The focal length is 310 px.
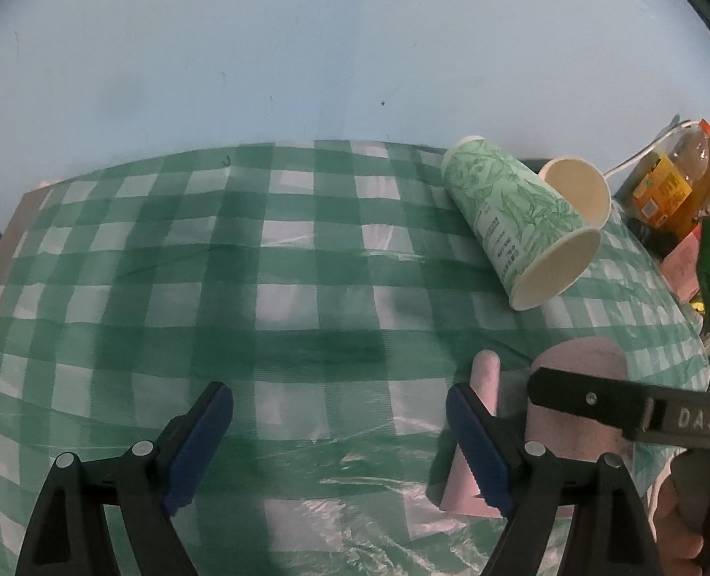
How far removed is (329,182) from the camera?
237 millimetres

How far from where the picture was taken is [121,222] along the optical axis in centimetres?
18.1

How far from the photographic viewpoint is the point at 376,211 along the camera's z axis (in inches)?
8.96

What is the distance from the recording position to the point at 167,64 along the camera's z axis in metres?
0.16

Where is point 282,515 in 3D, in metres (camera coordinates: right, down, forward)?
(-0.032, 0.105, 0.111)

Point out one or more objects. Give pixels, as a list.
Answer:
- mug (575, 363)

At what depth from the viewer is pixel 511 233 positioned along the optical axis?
172mm

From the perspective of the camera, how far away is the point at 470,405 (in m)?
0.09

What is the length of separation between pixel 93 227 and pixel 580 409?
12.82 inches

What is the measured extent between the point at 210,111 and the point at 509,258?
0.26 meters

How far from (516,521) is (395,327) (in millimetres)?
136

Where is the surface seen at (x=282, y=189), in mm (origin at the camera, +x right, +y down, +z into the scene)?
(-55, -77, 224)

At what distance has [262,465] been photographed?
0.400 ft

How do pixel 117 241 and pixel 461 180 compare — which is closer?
pixel 117 241

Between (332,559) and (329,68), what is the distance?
1.080 ft

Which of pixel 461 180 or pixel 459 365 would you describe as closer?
pixel 459 365

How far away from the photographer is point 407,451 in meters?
0.14

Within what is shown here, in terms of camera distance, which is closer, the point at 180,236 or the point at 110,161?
the point at 180,236
